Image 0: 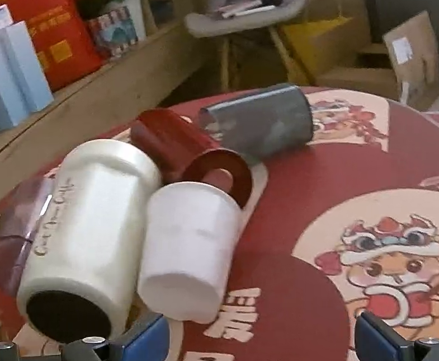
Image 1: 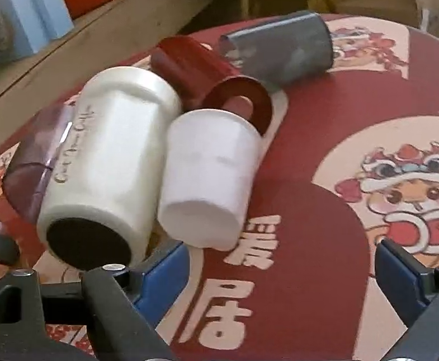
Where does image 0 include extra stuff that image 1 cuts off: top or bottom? Top
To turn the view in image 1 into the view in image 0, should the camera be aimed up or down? Up
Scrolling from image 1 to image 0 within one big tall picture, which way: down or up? Up
